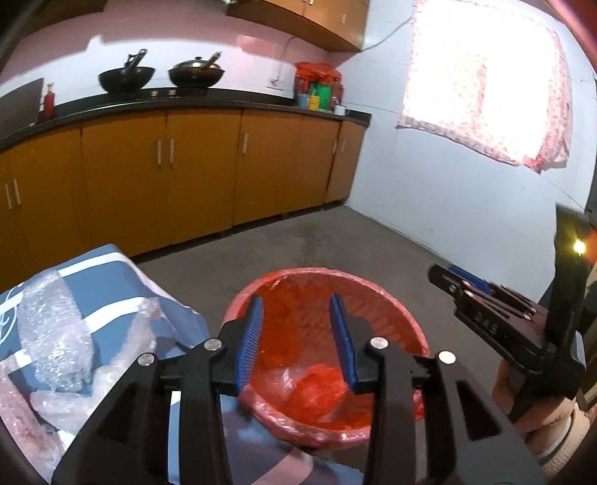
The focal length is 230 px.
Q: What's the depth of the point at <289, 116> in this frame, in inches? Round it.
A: 45 in.
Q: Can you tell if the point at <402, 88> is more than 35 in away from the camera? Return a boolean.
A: True
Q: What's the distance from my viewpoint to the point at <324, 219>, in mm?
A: 1721 mm.
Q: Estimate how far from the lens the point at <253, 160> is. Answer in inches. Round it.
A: Its depth is about 45 in.
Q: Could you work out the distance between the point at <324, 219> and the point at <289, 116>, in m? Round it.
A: Straight line: 0.81 m.
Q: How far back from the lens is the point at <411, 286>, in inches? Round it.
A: Close to 47 in.
